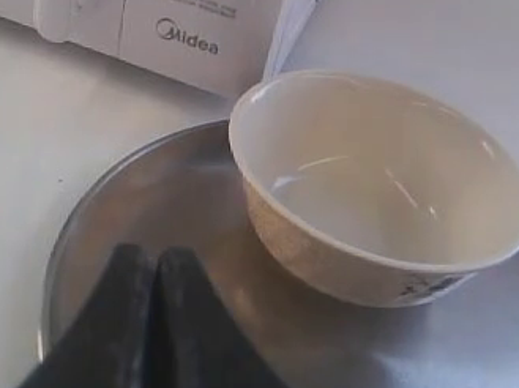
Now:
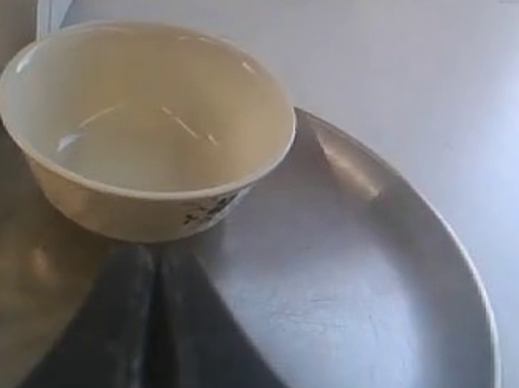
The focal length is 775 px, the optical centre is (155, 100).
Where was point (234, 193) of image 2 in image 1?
[459, 275]
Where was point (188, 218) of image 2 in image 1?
[407, 290]
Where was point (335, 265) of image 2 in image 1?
out of view
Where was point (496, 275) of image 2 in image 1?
out of view
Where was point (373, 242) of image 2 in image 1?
out of view
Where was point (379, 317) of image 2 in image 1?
out of view
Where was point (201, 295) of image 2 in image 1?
on the gripper
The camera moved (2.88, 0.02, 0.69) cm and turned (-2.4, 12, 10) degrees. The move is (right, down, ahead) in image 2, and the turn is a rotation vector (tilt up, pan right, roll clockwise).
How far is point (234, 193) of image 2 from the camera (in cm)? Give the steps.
Match in image 1: (459, 275)
Lens distortion: small
Without the rotation = (459, 275) rotated by (2.4, -12, -10) degrees = (304, 194)
Shift in x = 304 - 234 = 70 px
Pixels from centre = 304 - 155 = 149 px
Depth = (focal length * move right - pixels from centre * move ahead) / shift = (775 * 2.88 - 149 * 0.69) / 70 = (2232 - 102.81) / 70 = 2129.19 / 70 = 30.4 cm
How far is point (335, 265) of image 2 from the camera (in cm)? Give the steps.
Match in image 1: out of view, so can't triangulate
Depth by eye ≈ 34.6 cm
